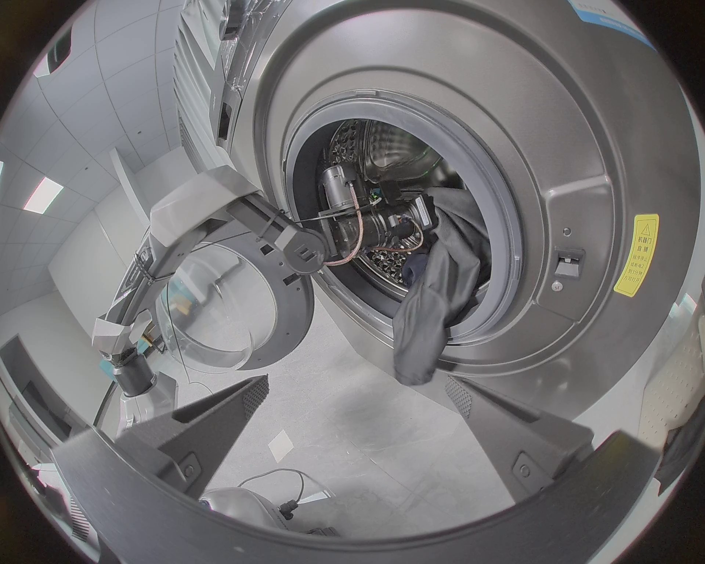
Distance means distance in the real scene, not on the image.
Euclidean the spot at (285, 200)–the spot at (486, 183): 11 in
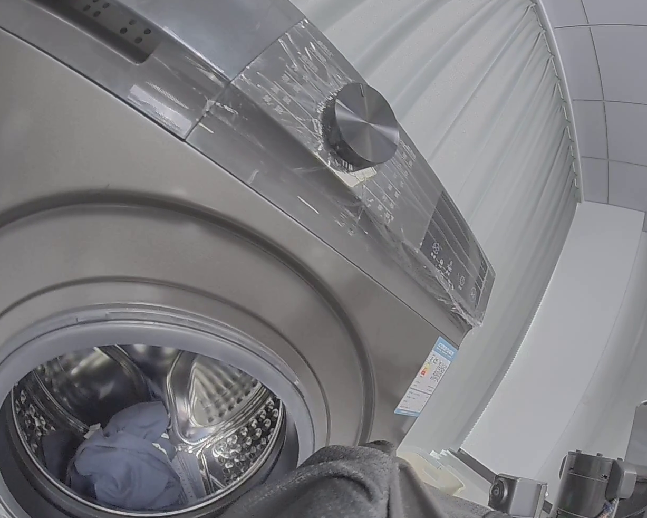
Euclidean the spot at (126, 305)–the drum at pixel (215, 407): 17 in
